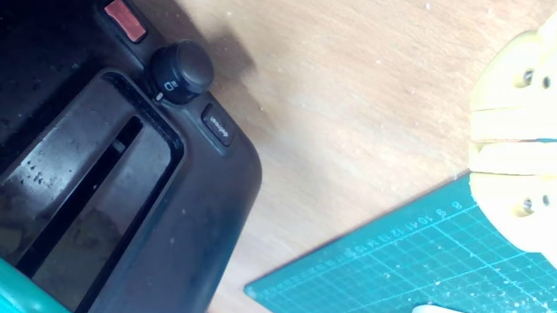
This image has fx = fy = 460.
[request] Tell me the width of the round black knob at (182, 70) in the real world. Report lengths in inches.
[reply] 1.5 in.
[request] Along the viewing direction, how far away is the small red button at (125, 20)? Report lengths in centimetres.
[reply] 27.9 cm.
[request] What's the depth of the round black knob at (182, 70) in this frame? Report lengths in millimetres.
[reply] 276 mm.
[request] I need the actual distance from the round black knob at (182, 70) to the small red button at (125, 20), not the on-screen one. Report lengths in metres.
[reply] 0.047 m.
